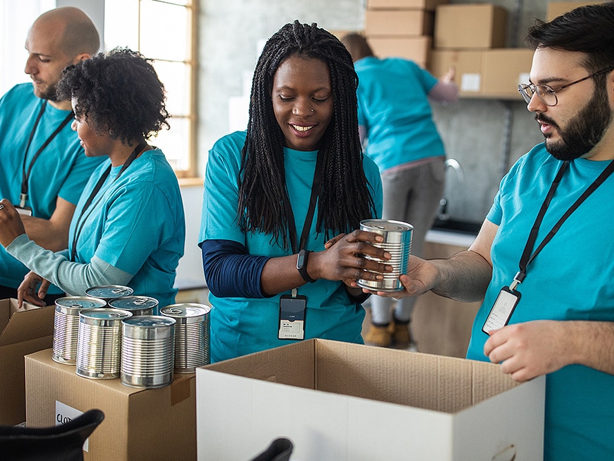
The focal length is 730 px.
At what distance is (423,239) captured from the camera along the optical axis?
434 centimetres

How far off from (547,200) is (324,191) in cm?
47

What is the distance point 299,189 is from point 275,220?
0.33 feet

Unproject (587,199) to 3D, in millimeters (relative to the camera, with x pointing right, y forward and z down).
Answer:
(498, 1286, -55)

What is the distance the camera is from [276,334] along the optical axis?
1576 mm

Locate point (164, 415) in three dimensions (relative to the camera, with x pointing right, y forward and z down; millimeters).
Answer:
(-246, 1268, 321)

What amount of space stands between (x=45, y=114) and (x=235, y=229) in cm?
113

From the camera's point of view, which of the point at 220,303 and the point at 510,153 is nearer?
the point at 220,303

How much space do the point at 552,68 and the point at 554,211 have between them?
0.26 meters

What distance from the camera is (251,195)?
1.55 m

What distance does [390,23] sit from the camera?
4.99 meters

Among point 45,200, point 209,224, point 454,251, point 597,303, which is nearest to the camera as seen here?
point 597,303

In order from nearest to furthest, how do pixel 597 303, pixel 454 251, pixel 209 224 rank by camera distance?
pixel 597 303
pixel 209 224
pixel 454 251

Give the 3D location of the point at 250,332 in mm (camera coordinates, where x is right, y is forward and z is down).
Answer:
(-123, 1585, 222)

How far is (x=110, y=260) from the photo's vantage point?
168 centimetres

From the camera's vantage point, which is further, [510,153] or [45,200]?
[510,153]

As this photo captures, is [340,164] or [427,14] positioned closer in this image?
[340,164]

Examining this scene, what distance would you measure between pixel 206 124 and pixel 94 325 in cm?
556

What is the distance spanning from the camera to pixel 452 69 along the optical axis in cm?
477

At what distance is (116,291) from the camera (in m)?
1.46

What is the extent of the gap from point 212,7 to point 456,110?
259 centimetres

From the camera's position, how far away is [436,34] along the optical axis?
193 inches

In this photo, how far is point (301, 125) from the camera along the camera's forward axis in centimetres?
154
